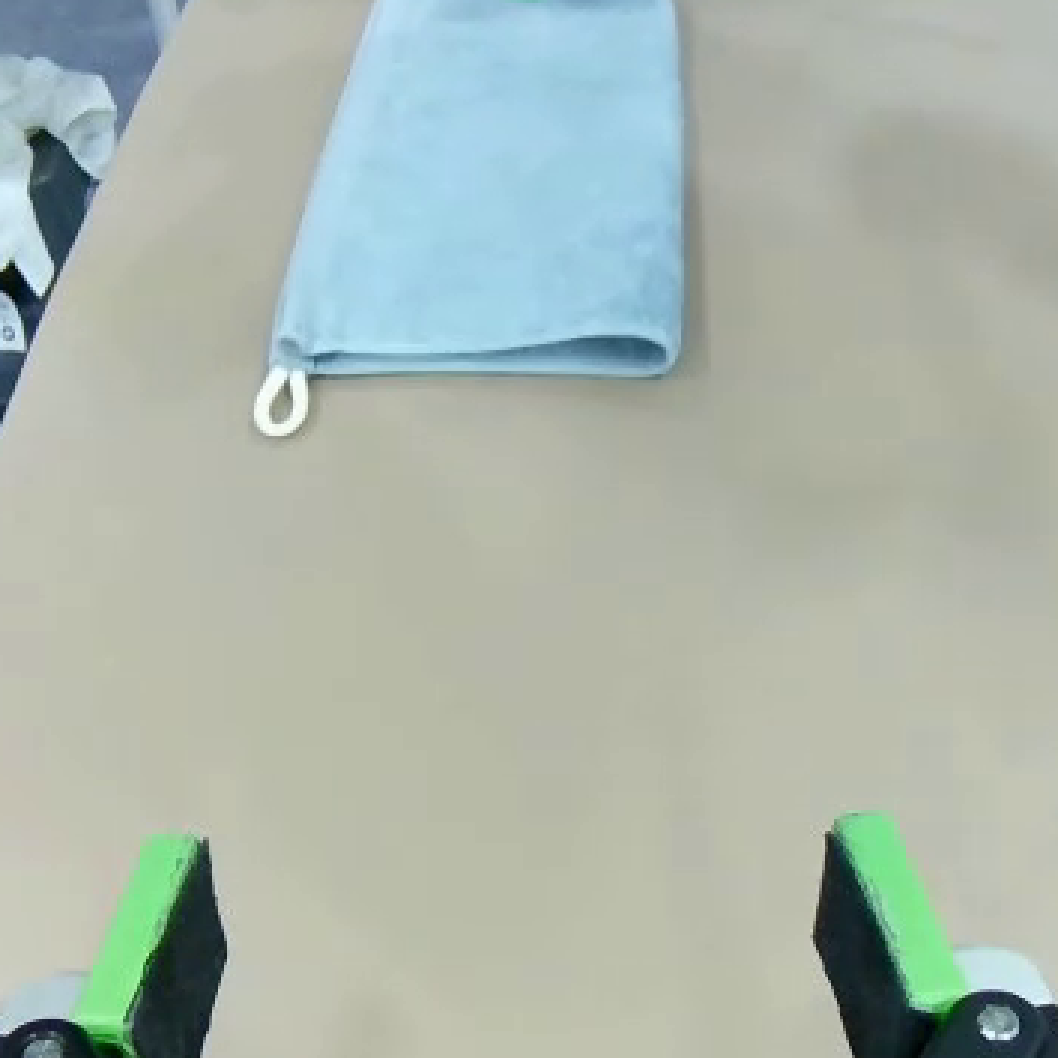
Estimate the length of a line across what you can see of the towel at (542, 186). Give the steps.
Actual span ≈ 17.6 cm
Edges: (312, 186), (682, 186)
Span in the image = 682 − 312 = 370 px
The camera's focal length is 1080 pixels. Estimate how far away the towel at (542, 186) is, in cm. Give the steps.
Distance from the camera = focal length × actual span ÷ span in the image = 1080 × 17.6 ÷ 370 = 51.4 cm
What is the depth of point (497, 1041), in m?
0.300
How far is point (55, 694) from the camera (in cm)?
36.1
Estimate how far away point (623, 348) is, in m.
0.441
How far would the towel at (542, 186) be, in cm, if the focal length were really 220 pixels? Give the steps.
Distance from the camera = focal length × actual span ÷ span in the image = 220 × 17.6 ÷ 370 = 10.5 cm
